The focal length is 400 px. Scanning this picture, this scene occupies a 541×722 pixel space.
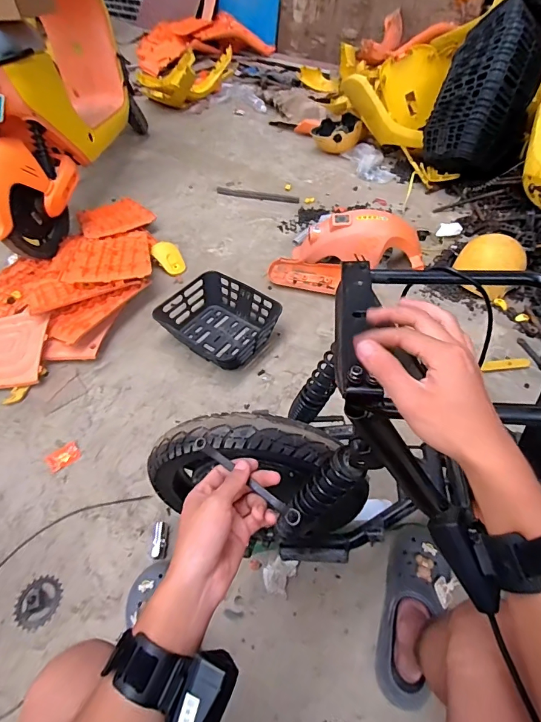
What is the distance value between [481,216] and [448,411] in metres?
1.568

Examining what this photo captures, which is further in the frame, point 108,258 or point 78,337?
point 108,258

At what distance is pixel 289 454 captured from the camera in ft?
1.986

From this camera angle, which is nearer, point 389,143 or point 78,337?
point 78,337

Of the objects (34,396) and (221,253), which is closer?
(34,396)

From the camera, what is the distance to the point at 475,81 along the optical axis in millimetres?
1472

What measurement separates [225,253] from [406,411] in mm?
1324

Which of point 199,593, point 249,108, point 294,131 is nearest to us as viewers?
point 199,593

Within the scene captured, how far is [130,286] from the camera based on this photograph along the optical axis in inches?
51.94

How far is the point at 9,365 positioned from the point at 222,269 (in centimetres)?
73.9

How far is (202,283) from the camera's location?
4.236 feet

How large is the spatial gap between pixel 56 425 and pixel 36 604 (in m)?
0.409

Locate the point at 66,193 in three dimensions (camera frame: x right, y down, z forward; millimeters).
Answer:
(-751, -626, 1437)

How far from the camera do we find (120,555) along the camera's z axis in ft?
2.965

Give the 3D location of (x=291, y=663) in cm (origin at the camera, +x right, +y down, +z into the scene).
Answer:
(4.0, 53.5, 77.2)

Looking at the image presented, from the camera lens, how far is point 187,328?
4.191ft

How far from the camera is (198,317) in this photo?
1.306 m

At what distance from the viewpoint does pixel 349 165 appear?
1.931 m

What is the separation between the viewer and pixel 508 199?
1.599m

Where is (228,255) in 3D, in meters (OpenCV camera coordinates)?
(-0.163, -0.420, 1.515)

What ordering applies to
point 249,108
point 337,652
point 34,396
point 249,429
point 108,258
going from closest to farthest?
point 249,429
point 337,652
point 34,396
point 108,258
point 249,108

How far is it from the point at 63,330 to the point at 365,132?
5.495 ft

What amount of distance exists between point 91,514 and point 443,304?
117.0 cm
